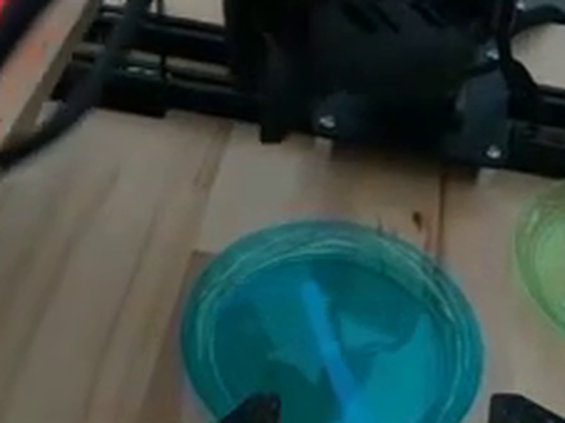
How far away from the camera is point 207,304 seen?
43.2 cm

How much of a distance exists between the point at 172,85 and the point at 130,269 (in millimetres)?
144

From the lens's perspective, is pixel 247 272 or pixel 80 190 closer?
pixel 247 272

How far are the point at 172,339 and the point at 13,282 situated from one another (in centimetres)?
9.2

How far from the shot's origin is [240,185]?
50.0 centimetres

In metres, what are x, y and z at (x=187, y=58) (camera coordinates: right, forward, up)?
(-0.063, 0.566, 0.102)

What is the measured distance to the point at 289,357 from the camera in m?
0.414

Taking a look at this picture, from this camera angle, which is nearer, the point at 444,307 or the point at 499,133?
the point at 444,307

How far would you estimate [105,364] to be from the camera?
40.4cm

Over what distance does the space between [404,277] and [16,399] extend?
21.5 centimetres

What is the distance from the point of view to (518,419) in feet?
0.305

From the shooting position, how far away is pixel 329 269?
1.493 feet

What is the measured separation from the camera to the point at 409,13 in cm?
29.0

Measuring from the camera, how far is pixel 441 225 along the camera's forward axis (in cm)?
48.9

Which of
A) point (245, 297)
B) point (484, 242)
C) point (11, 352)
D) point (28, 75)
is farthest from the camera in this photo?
point (484, 242)

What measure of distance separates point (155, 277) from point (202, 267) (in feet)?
0.088

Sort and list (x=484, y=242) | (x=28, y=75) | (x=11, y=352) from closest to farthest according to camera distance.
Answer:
1. (x=28, y=75)
2. (x=11, y=352)
3. (x=484, y=242)

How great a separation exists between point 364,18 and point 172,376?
20.8 centimetres

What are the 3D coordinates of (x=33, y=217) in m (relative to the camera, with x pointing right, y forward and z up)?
(-0.141, 0.469, -0.005)

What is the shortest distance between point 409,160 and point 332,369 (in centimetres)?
17.4

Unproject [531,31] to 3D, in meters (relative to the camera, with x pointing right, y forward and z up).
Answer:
(0.196, 0.640, 0.140)

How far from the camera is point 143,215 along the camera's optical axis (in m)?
0.477

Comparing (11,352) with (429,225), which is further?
(429,225)
